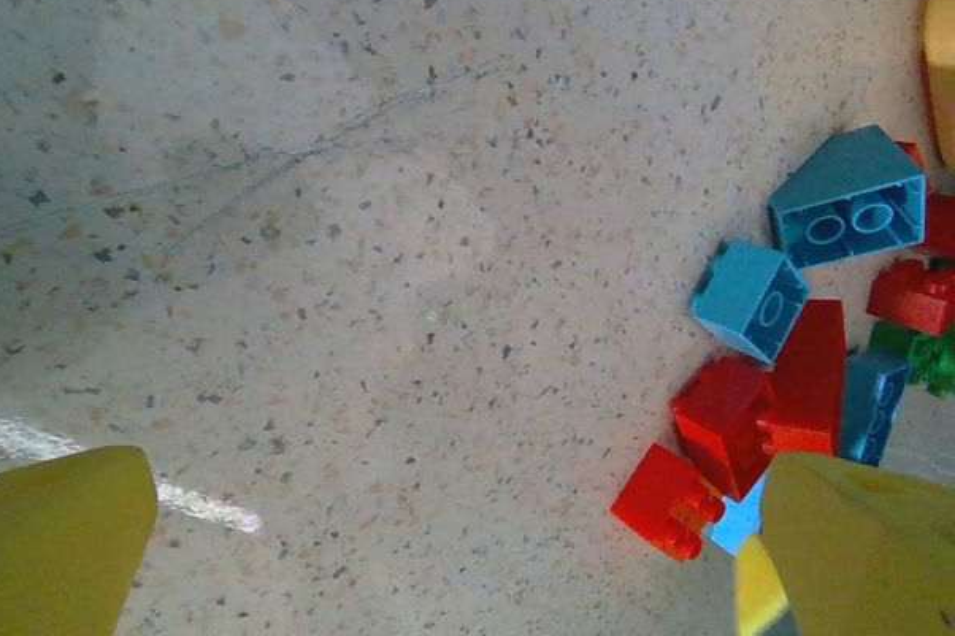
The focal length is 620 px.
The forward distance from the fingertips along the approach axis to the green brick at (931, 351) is 206 mm.
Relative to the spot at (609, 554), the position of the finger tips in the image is higher.
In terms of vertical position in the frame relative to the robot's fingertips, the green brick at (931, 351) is further up.
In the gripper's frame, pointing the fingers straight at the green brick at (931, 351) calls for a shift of 255 mm to the right and 122 mm down.
